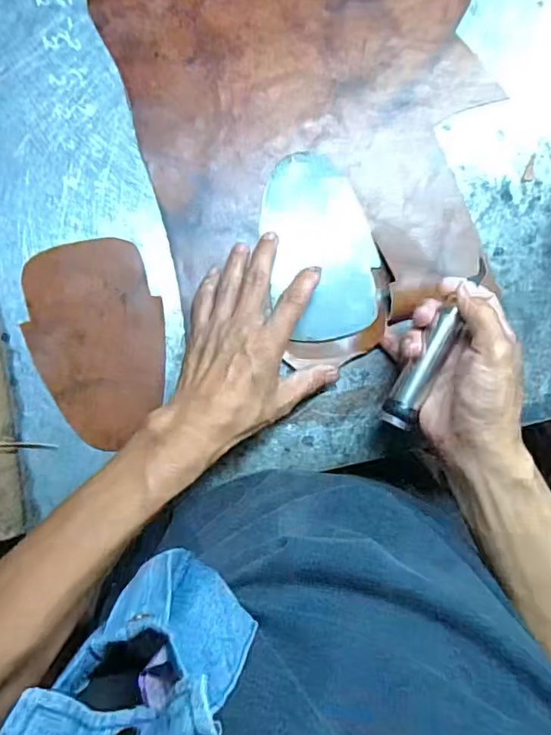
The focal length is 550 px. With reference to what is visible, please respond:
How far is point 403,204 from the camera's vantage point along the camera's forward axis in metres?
0.466

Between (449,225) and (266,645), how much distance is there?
0.368 meters

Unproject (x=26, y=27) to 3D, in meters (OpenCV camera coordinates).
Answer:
(-0.198, -0.271, 0.438)

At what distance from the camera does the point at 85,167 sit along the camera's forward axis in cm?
44.4

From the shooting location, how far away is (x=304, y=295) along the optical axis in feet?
1.359

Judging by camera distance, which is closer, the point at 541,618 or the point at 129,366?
the point at 541,618

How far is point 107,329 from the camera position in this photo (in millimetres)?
445

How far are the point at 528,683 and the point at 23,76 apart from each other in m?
0.531

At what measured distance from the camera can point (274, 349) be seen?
0.393 meters

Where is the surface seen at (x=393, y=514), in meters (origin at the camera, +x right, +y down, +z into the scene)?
(0.079, 0.099, 0.368)

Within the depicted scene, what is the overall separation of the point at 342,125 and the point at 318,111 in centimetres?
2.4

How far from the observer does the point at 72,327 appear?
0.440 metres

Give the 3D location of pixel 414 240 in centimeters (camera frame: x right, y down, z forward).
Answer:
(11.7, -10.7, 46.5)

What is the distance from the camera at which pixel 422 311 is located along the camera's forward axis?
1.348ft

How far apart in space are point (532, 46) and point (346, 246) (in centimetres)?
25.1

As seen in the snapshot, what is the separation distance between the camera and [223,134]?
45.5 centimetres

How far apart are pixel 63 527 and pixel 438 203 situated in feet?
1.260

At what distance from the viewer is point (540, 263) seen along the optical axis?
1.586ft

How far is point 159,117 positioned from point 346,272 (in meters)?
0.199

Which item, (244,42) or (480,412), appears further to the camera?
(244,42)
